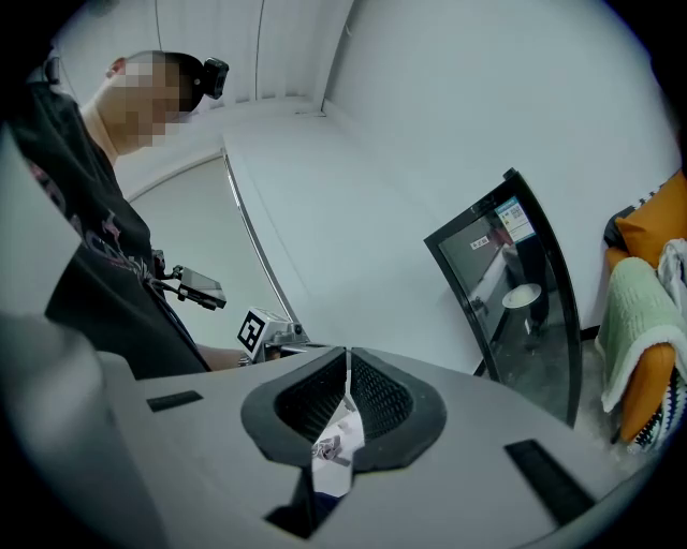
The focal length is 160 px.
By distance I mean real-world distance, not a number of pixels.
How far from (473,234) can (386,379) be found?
0.530 metres

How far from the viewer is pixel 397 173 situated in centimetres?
107.7

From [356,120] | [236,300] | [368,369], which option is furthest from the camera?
[356,120]

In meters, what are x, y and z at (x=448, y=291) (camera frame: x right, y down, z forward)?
(0.679, 0.145, 0.920)

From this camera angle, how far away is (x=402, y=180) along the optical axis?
1.074 m

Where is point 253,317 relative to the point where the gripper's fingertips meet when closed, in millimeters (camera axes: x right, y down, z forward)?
(-135, 27, 129)

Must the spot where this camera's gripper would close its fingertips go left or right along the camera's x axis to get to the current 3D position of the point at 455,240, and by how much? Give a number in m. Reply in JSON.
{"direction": "right", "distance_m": 0.391}

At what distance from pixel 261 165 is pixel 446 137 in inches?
47.53

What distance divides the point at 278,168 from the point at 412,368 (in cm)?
125.5

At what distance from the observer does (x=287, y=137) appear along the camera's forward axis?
3.605ft

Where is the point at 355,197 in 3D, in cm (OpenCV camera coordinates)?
(9.1, -46.3, 100.5)

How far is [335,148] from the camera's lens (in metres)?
1.145

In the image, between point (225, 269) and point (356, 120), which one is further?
point (356, 120)

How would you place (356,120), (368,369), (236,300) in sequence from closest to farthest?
1. (368,369)
2. (236,300)
3. (356,120)

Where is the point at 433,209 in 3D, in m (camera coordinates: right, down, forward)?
(0.612, -0.396, 0.967)

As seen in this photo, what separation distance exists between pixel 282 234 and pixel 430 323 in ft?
3.201

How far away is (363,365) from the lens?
0.088 meters

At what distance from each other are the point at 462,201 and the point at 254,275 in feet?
4.159

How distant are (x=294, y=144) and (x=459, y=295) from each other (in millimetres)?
1479

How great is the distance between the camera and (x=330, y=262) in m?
0.837

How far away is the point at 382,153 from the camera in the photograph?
110.8cm

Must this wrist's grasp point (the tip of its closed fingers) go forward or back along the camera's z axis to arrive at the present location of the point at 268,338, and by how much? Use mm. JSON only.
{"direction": "forward", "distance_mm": 113}

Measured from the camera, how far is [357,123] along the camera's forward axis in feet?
3.753

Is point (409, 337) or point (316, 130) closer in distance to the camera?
point (409, 337)

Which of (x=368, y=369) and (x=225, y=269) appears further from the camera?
(x=225, y=269)

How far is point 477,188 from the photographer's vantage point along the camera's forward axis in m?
0.680

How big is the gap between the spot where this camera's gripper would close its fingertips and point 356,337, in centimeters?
70.4
